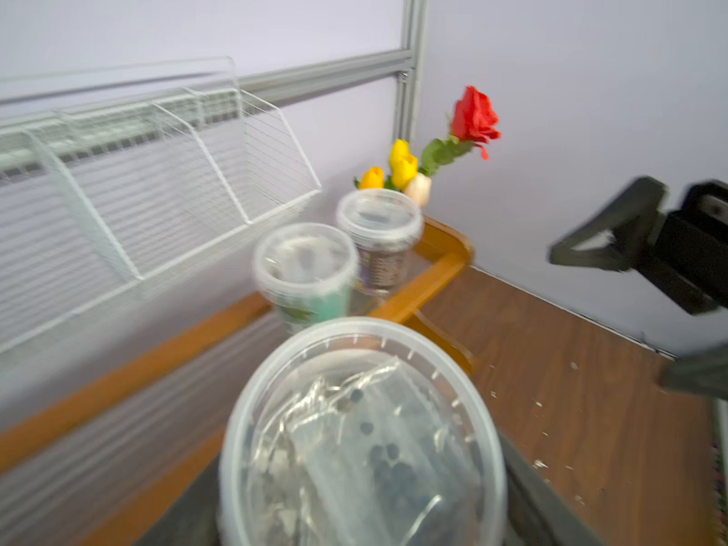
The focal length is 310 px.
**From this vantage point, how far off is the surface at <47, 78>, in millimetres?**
Around 291 mm

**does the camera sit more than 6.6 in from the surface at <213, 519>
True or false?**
False

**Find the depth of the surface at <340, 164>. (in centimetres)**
Around 65.7 cm

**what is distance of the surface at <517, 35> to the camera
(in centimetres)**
Around 55.0 cm

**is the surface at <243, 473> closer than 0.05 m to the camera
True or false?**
False

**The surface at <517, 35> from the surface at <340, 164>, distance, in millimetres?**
Around 388 mm

